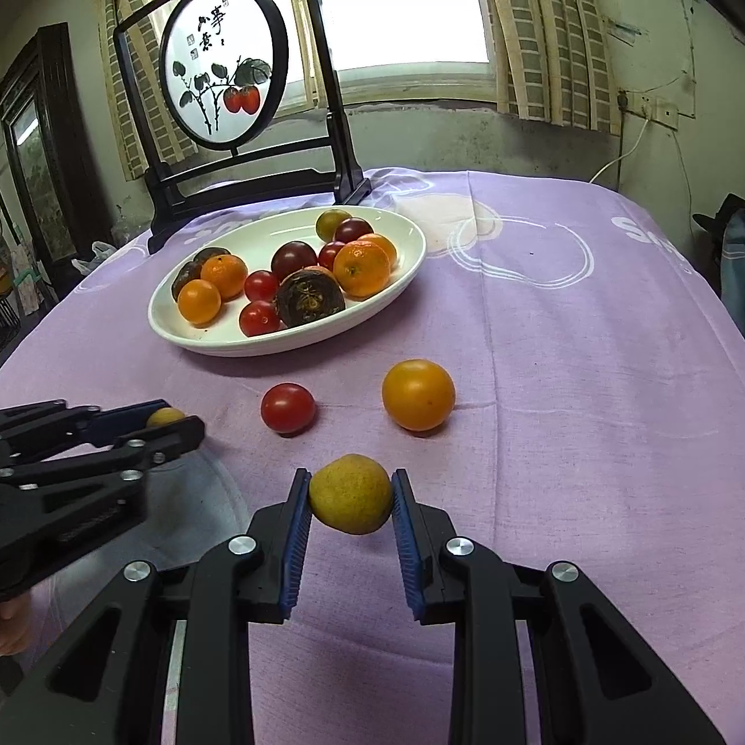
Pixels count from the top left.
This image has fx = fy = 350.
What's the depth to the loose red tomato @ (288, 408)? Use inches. The loose red tomato @ (288, 408) sits about 7.6 inches away.
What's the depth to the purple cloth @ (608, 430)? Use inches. The purple cloth @ (608, 430) sits about 6.3 inches away.
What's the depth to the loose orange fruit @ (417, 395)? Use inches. The loose orange fruit @ (417, 395) sits about 6.8 inches away.
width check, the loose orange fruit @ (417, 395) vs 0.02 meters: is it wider yes
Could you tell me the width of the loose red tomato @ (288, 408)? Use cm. The loose red tomato @ (288, 408): about 3.2 centimeters.
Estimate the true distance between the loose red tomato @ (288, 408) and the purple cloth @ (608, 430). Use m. I get 0.184 meters.
